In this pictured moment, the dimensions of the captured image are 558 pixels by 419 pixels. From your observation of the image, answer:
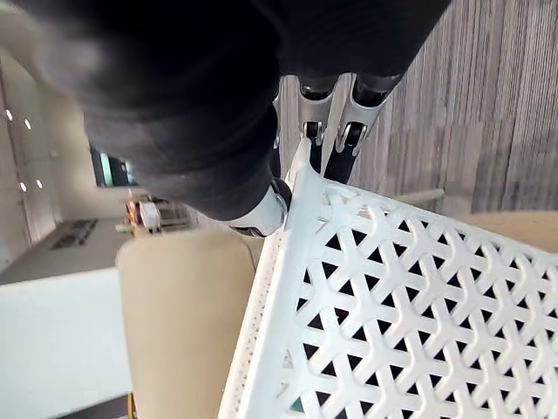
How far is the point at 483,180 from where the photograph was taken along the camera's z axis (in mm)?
608

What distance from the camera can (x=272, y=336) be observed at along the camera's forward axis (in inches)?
4.49

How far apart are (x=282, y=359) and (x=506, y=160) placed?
70.0cm

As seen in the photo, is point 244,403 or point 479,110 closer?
point 244,403

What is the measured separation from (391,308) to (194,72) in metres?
0.12

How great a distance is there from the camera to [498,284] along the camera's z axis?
0.429 ft

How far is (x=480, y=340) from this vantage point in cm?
12.7

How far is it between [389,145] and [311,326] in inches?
32.54

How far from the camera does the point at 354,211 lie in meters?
0.12

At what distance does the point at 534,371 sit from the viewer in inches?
5.14

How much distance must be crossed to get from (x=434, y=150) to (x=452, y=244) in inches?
27.28

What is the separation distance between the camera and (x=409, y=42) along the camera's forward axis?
0.07 m

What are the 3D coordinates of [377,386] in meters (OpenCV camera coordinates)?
(0.046, 0.073, 0.114)

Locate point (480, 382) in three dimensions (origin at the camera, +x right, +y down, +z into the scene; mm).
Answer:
(102, 80, 126)

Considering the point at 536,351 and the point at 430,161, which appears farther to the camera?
the point at 430,161

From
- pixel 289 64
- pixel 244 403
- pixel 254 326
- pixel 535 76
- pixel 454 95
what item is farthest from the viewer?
pixel 454 95

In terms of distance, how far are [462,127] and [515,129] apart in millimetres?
107

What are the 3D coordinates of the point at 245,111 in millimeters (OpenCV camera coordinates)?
(-5, -22, 53)

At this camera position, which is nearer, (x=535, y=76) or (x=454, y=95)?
(x=535, y=76)

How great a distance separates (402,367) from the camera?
0.12 m

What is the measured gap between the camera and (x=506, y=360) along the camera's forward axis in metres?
0.13

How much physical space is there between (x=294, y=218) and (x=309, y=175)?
23mm

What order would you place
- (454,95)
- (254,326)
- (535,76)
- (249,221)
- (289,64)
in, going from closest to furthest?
(289,64), (249,221), (254,326), (535,76), (454,95)
